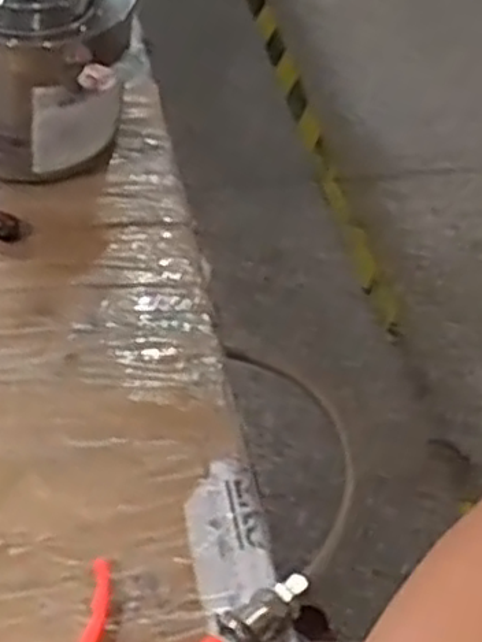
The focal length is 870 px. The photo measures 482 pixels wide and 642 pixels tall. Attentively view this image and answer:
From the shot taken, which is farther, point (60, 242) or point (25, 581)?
point (60, 242)

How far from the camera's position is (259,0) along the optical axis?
2286 millimetres

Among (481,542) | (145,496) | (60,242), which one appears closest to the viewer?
(481,542)

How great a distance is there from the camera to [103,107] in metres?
0.576

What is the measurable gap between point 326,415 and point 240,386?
0.480 ft

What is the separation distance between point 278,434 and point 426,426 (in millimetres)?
251

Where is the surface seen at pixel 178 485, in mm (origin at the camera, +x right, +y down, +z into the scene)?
(-34, 88, 468)

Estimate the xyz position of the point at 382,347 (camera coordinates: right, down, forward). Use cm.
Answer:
(24.1, 4.5, 150.7)

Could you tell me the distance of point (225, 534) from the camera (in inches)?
18.00

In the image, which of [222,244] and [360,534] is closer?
[360,534]

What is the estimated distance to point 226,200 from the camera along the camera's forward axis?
1522 millimetres

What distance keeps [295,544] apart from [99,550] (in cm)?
87.6

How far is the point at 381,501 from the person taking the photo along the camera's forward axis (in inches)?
52.25

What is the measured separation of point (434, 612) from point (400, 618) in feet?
0.040

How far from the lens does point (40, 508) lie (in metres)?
0.441

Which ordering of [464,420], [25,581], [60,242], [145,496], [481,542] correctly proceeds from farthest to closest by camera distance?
[464,420] > [60,242] > [145,496] > [25,581] > [481,542]

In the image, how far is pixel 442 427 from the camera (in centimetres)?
143.4

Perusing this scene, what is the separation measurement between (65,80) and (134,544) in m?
0.268

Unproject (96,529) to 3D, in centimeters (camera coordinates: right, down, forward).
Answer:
(-7.4, 10.7, 44.3)

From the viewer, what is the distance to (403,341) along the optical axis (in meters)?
1.530

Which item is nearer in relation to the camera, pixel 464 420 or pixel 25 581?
pixel 25 581

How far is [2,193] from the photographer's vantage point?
57.1 cm
